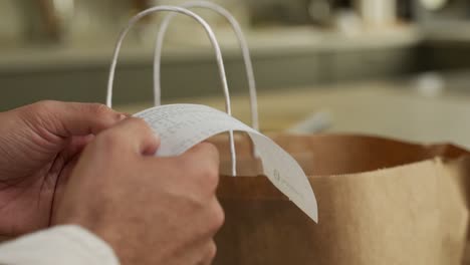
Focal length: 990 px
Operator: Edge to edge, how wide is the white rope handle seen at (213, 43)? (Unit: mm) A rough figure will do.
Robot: 95 mm.
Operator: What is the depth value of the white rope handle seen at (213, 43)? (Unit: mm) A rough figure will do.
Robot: 738 mm.
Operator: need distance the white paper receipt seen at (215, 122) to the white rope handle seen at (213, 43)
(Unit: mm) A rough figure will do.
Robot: 114 mm.
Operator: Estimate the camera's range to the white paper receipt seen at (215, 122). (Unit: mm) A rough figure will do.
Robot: 641 mm.
